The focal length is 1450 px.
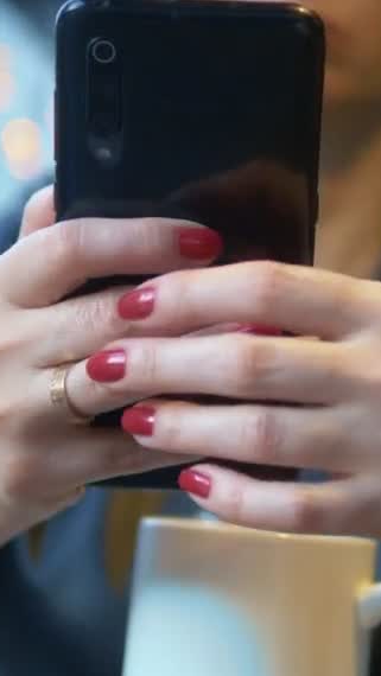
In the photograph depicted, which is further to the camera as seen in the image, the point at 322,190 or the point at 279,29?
the point at 322,190

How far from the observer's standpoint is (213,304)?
18.5 inches

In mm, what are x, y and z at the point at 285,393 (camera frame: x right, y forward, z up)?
(30, 466, -18)

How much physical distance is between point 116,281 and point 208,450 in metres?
0.07

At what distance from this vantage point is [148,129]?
50 centimetres

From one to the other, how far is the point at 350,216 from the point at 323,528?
2.04 feet

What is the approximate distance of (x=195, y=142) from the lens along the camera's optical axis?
1.63ft

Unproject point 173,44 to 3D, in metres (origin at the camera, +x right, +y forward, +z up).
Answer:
(-0.01, 0.50, 0.10)

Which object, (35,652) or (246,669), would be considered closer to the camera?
(246,669)

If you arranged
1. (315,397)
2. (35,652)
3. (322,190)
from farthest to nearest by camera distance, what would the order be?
1. (322,190)
2. (35,652)
3. (315,397)

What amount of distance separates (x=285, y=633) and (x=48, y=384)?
122mm

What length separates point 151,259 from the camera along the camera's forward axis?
19.3 inches

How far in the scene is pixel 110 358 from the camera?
0.49 m

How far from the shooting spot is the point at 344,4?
113cm

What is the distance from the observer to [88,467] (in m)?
0.54

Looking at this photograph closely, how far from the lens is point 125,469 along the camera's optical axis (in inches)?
21.2

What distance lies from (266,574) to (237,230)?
12 cm

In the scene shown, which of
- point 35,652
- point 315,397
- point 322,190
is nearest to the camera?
point 315,397

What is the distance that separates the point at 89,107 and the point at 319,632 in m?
0.20

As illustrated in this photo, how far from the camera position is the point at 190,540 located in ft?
1.71

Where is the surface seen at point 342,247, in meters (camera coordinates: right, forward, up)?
(0.11, 1.07, 0.07)

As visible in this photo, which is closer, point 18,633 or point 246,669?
point 246,669

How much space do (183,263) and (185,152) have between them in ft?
0.13
